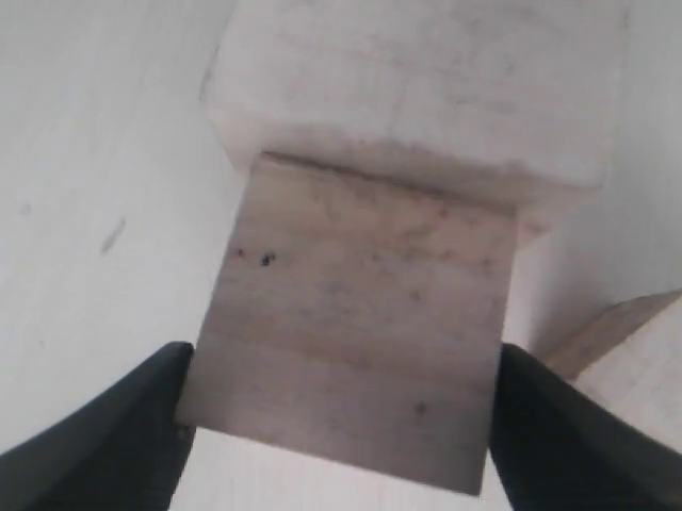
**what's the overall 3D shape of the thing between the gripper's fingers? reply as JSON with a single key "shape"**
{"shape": "cuboid"}

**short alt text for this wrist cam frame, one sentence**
A dark gripper closes around a pale pinkish item above a whitish surface, with similar items nearby.

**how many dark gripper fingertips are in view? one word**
Two

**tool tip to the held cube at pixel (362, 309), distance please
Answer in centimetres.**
2

